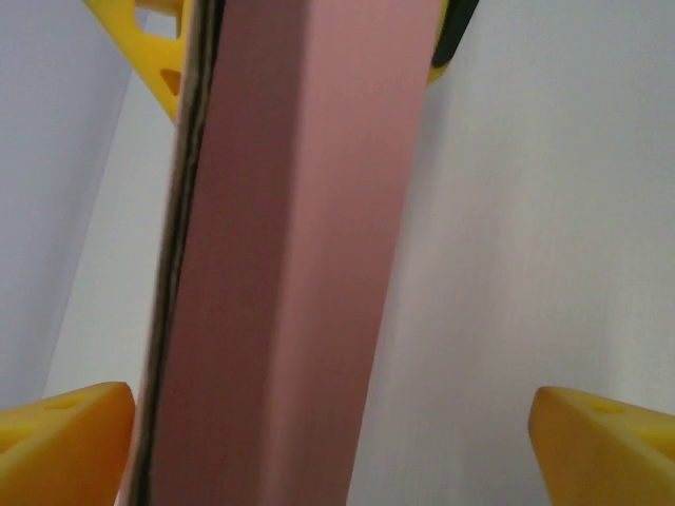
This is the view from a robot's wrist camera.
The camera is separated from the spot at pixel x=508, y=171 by 0.199 metres.
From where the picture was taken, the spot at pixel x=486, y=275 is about 0.193 metres away.
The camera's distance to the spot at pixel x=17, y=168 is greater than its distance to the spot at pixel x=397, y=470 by 0.275 metres.
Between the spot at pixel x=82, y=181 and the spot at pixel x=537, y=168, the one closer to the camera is the spot at pixel x=537, y=168.
